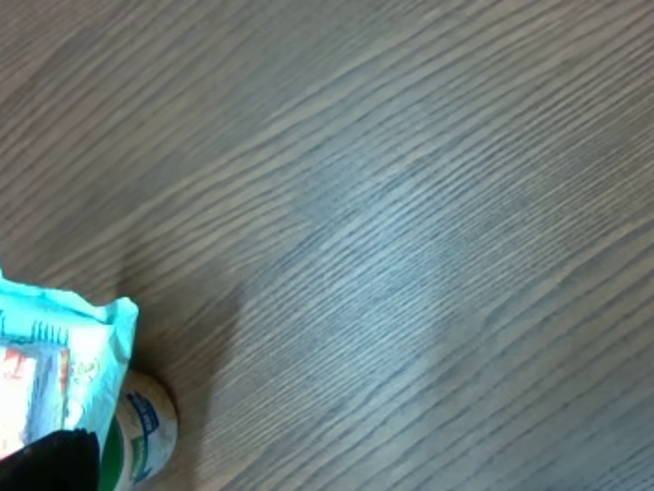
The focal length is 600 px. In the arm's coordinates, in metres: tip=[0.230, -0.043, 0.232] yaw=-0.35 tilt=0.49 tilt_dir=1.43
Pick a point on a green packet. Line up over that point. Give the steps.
Green packet: pixel (23, 312)
Spot straight below the gripper: (434, 330)
Gap right in the image ≈ -0.170 m
Gap up in the image ≈ 0.014 m
Image right, in the arm's axes = (cos(yaw), sin(yaw)) = (cos(-0.35), sin(-0.35)) = (0.939, -0.343)
Image up, in the arm's axes = (-sin(yaw), cos(yaw)) = (0.343, 0.939)
Move = gap right * image right + gap up * image up = -0.170 * (0.939, -0.343) + 0.014 * (0.343, 0.939) = (-0.155, 0.071) m
New position = tip + move = (0.230, -0.043) + (-0.155, 0.071) = (0.075, 0.028) m
Length of the move = sqrt((-0.155)^2 + 0.071^2) = 0.170 m
Lined up to begin with (within 0.02 m)? 0.170 >= 0.02, so no
